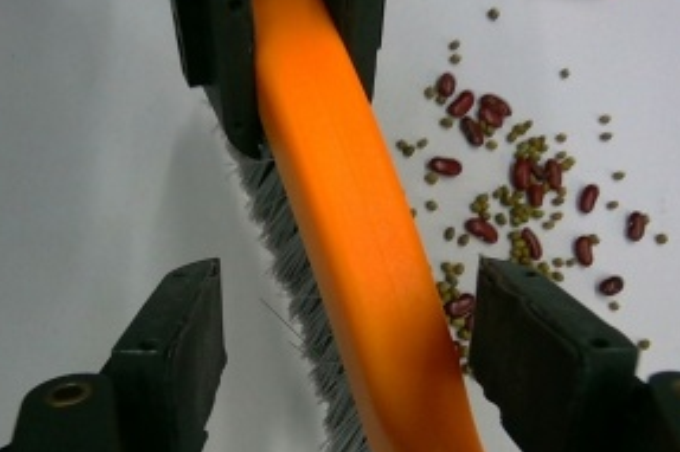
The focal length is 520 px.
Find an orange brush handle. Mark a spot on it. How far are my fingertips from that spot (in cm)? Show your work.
Where the fingertips would meet: at (345, 292), depth ≈ 11.2 cm
Orange brush handle: at (325, 138), depth ≈ 8.6 cm
Ahead = object depth - fingertip depth = 8.6 - 11.2 = -2.6 cm
Right of the fingertips ≈ -0.5 cm
Down from the fingertips ≈ -2.7 cm
Total distance = sqrt(ahead^2 + right^2 + down^2) = sqrt((-2.6)^2 + (-0.5)^2 + (-2.7)^2) = 3.8 cm
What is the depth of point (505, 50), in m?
0.26
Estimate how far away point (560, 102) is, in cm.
26.5
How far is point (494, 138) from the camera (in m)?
0.25
